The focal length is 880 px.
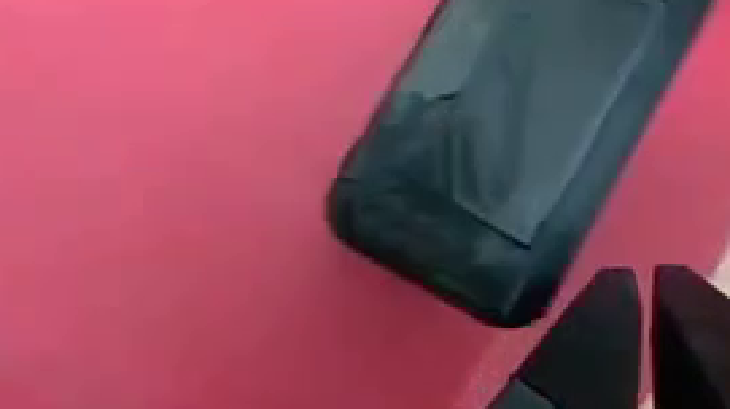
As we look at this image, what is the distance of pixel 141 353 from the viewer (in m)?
0.19

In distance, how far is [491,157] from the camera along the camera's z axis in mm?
108

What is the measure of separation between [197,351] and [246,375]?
0.036 feet

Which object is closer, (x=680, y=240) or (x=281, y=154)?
(x=680, y=240)

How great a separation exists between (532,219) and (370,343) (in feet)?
0.29

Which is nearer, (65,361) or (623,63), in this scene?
(623,63)

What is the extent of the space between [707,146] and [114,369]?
0.409ft

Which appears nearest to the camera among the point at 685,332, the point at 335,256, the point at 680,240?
the point at 685,332

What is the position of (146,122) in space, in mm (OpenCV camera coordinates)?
(-43, -17, 190)

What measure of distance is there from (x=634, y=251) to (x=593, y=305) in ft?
0.26

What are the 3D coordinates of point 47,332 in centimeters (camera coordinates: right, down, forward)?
(-6.0, 2.5, 19.1)

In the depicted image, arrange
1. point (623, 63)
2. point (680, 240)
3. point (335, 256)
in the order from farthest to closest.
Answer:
point (335, 256), point (680, 240), point (623, 63)

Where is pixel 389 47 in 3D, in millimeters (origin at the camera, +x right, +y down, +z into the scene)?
(6, -34, 190)

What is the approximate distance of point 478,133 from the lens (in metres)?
0.11

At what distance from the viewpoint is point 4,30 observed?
19.0 centimetres

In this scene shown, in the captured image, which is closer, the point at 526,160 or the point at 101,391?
the point at 526,160

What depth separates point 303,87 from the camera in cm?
19.0

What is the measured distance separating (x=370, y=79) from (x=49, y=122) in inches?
2.49

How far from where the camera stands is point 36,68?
0.624 feet

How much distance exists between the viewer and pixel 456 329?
0.19 m

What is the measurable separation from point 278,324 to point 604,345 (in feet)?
0.39

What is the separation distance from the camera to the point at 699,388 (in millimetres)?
75

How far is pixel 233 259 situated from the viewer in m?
0.19
